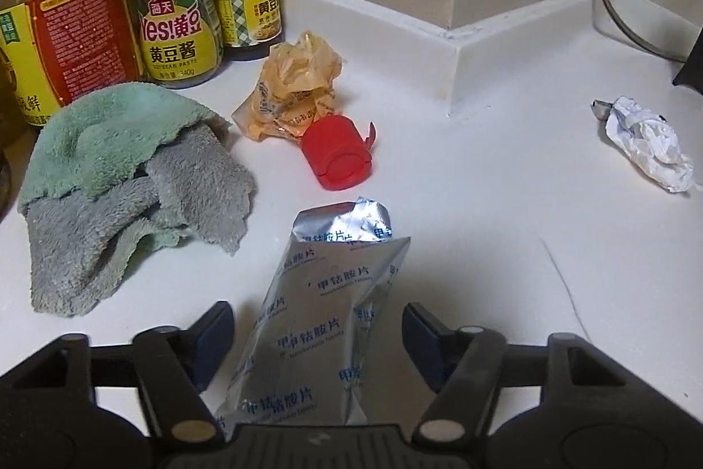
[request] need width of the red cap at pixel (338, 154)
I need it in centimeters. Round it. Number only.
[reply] 4
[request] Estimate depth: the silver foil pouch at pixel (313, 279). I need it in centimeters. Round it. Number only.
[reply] 17
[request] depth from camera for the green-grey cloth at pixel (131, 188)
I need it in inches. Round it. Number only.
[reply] 8
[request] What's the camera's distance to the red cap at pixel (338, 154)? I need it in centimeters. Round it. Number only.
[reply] 23
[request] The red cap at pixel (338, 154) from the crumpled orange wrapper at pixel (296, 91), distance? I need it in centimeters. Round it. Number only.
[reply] 4
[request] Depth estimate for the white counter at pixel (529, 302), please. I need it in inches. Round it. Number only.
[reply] 7
